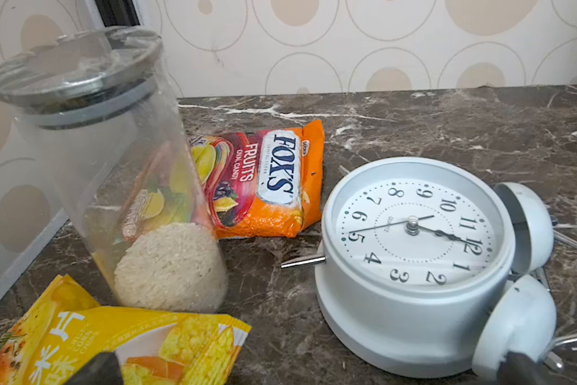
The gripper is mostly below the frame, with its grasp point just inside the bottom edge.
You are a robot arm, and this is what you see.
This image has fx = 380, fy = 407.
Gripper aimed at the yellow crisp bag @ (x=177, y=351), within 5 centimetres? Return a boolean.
False
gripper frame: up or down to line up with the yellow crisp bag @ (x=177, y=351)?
Down.
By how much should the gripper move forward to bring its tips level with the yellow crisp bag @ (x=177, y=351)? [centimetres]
6.2 centimetres.
